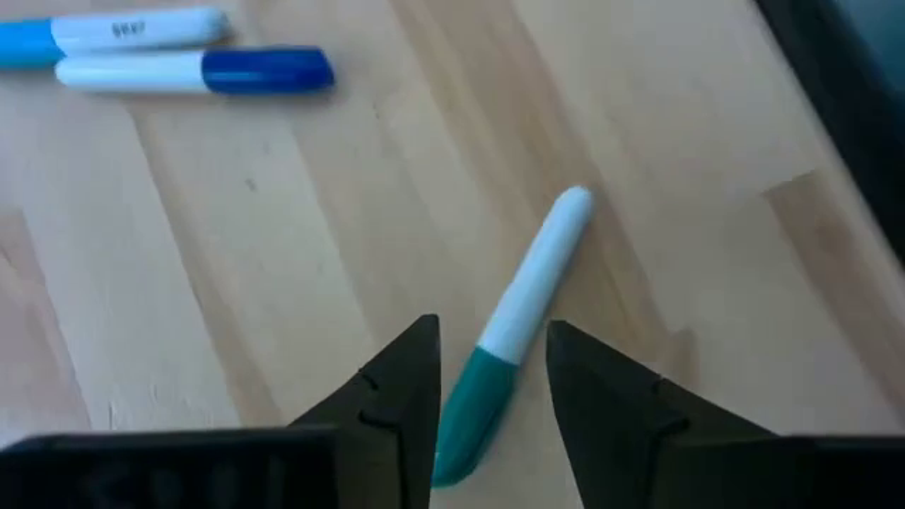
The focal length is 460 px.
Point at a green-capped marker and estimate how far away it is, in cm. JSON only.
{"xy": [505, 340], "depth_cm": 12.3}
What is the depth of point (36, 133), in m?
0.145
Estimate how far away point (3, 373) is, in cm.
13.9
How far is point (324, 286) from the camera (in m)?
0.134
